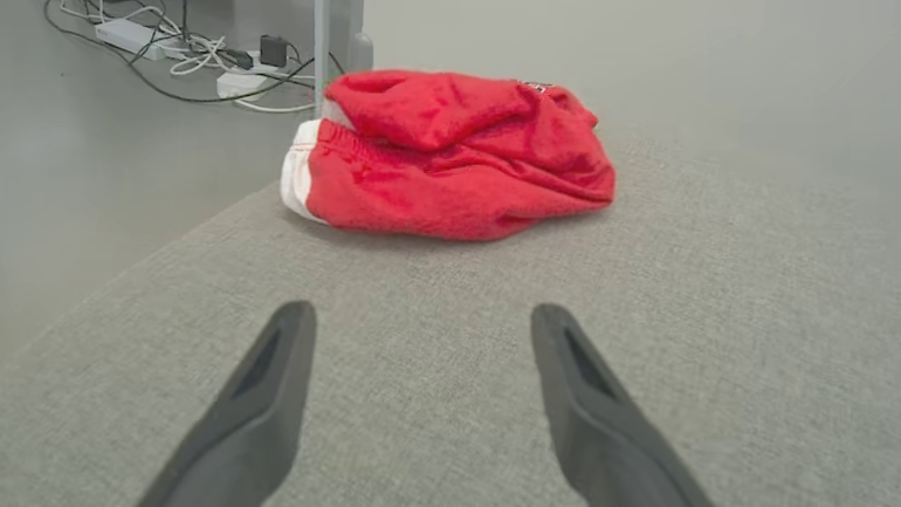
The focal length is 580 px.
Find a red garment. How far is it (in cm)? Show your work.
Position in the image: (455, 156)
Endpoints: (293, 141), (614, 171)
Size in pixels = sqrt((614 - 293)^2 + (171 - 141)^2) = 322 px
Real size: about 16.9 cm
Depth = focal length * real size / size in pixels = 580 * 16.9 / 322 = 30.4 cm
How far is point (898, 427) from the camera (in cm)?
20.8
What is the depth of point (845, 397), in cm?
21.9
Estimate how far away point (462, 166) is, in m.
0.295
